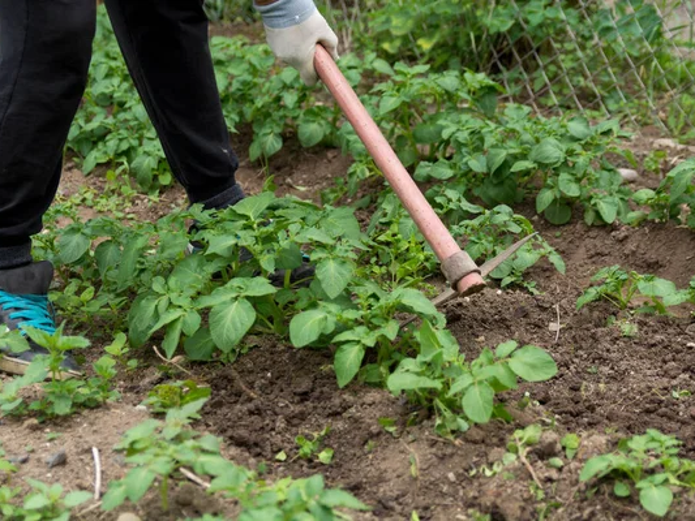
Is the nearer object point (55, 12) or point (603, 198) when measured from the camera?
point (55, 12)

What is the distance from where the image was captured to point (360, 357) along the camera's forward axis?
8.41ft

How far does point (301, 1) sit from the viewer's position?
2.98 metres

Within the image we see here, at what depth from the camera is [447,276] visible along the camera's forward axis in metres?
2.75

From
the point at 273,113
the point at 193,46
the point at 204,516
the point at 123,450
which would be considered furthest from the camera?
the point at 273,113

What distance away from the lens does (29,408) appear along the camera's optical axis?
8.81ft

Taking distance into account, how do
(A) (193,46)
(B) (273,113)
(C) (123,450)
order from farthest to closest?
(B) (273,113), (A) (193,46), (C) (123,450)

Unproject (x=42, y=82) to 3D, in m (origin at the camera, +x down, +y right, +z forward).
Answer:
(-0.45, -0.77, 2.68)

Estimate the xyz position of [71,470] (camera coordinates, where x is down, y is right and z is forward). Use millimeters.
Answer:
(483, -635, 2441)

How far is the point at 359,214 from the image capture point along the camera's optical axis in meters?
3.94

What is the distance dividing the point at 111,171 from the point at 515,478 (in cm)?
247

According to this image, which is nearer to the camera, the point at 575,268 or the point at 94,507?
the point at 94,507

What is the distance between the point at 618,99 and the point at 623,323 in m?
2.06

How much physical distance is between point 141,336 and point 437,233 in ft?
2.76

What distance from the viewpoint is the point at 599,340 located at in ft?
9.78

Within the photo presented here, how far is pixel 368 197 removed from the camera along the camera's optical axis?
13.0 feet

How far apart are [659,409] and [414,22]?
2.82 meters

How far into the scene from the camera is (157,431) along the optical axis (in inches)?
100

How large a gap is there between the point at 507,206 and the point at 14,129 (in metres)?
1.67

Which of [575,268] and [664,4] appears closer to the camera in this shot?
[575,268]

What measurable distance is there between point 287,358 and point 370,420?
394 millimetres

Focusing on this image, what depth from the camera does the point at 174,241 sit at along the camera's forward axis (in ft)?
9.72

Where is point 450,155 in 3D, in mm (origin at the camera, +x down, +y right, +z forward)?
(-415, 408, 4186)
